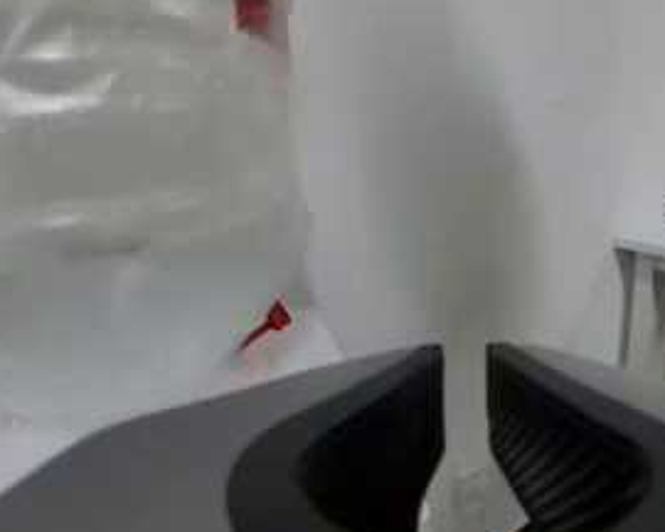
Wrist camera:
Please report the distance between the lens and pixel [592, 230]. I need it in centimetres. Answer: 60.3
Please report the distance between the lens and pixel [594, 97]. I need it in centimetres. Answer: 52.1
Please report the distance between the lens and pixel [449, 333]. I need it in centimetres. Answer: 52.8
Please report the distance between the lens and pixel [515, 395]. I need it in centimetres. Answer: 8.8
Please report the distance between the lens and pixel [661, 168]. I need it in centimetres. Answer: 66.8
